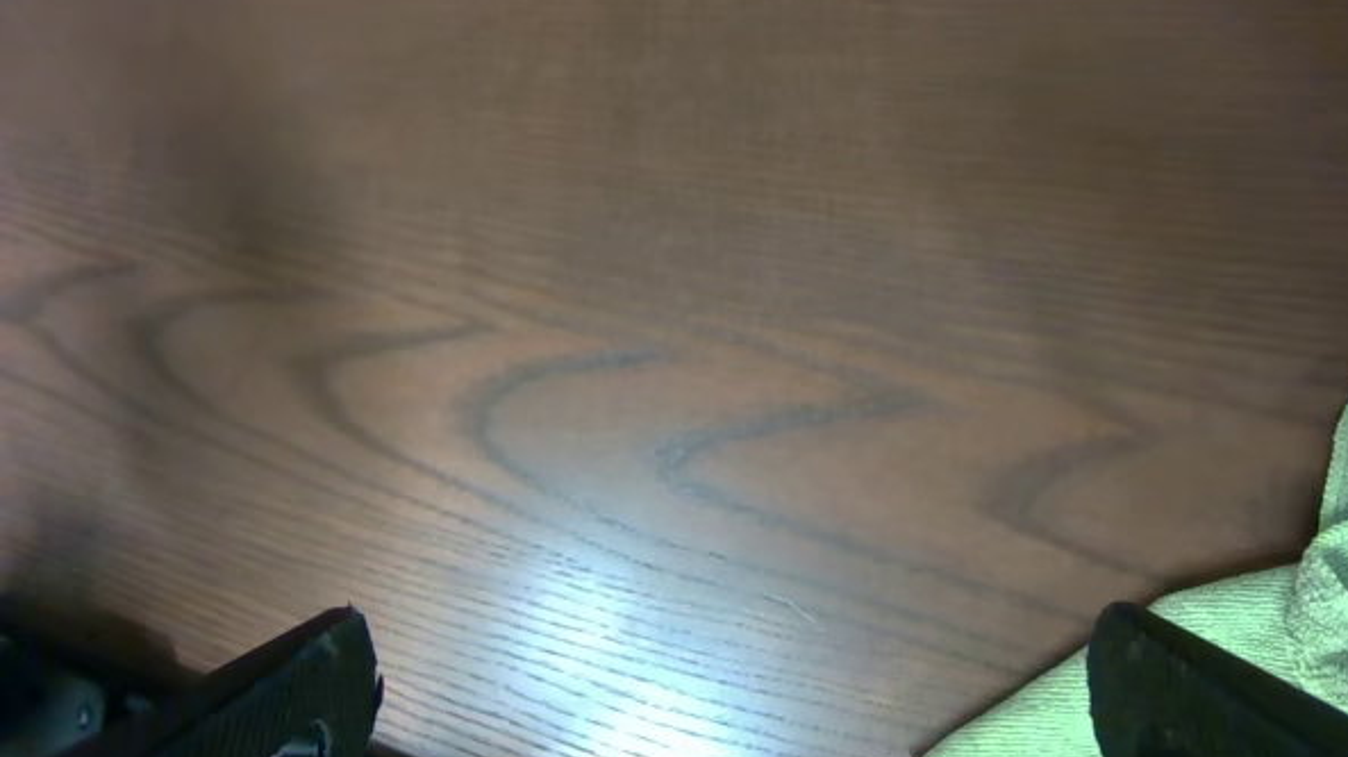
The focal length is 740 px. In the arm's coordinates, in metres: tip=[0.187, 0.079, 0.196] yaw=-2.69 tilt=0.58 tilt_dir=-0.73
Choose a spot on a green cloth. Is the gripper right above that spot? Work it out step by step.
Green cloth: at (1342, 621)
Spot straight below the gripper: (848, 535)
Error right in the picture ≈ 0.157 m
Error up in the picture ≈ -0.020 m
Picture right, in the arm's axes = (cos(yaw), sin(yaw)) = (cos(-2.69), sin(-2.69)) = (-0.900, -0.436)
Picture up, in the arm's axes = (-sin(yaw), cos(yaw)) = (0.436, -0.900)
Move = error right × picture right + error up × picture up = 0.157 × (-0.900, -0.436) + (-0.020) × (0.436, -0.900) = (-0.150, -0.050) m
Goal = tip + move = (0.187, 0.079) + (-0.150, -0.050) = (0.037, 0.029) m
Length of the move = √((-0.150)² + (-0.050)²) = 0.158 m
Lined up (within 0.02 m)? 0.158 ≥ 0.02, so no
